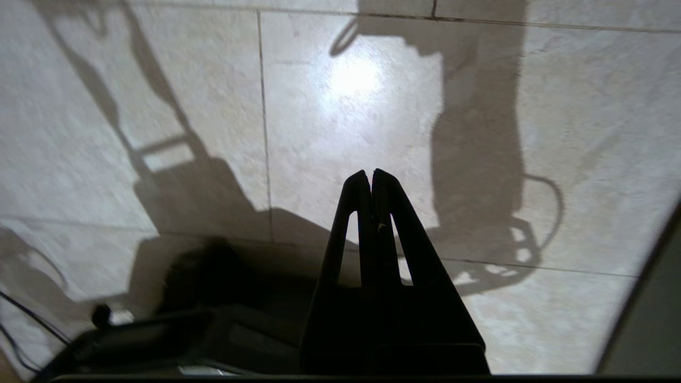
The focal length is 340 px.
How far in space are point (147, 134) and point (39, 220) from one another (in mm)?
283

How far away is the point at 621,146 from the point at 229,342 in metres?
0.513

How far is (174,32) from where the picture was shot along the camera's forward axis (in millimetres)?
413

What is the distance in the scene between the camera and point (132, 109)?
464mm

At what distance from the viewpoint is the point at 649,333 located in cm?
51.7

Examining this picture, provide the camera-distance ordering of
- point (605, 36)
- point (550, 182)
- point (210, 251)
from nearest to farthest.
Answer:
point (605, 36)
point (550, 182)
point (210, 251)

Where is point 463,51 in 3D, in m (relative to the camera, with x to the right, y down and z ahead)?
(0.139, -0.159, 0.394)

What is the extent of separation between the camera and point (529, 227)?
492 millimetres

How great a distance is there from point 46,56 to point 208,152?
231 mm

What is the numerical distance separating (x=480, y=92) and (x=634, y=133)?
199mm

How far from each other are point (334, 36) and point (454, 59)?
0.142m

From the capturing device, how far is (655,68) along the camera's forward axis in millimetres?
384

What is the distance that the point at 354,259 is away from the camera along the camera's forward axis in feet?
1.806

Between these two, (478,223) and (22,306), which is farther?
(22,306)

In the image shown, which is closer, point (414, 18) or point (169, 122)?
point (414, 18)

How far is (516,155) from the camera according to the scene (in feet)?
1.457

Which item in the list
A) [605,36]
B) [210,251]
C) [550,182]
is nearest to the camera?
[605,36]

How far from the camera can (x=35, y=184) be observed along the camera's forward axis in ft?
1.767

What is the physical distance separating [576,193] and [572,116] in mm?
110

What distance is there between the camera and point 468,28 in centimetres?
38.2

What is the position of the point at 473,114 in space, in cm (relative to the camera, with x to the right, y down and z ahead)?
(16.2, -9.4, 42.5)

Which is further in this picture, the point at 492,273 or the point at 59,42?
the point at 492,273

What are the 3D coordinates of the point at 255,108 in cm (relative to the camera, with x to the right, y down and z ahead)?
(-11.3, -10.7, 44.8)
